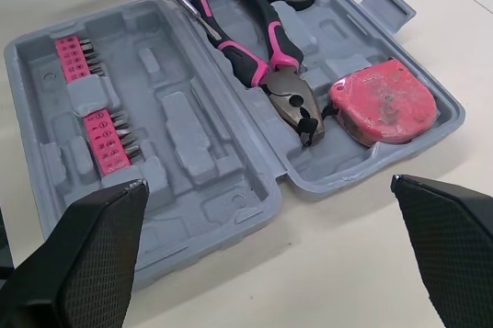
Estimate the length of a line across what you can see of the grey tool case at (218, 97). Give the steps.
Physical size: about 26.4 cm
Endpoints: (32, 185), (410, 8)
Size in the image = sqrt((410 - 32)^2 + (185 - 8)^2) = 417 px
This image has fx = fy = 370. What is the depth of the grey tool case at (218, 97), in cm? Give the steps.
Depth = focal length * physical size / size in the image = 370 * 26.4 / 417 = 23.4 cm
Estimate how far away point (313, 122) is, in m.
0.20
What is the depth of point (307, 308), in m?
0.18
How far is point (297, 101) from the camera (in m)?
0.23
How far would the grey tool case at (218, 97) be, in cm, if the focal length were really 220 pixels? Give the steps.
Depth = focal length * physical size / size in the image = 220 * 26.4 / 417 = 13.9 cm
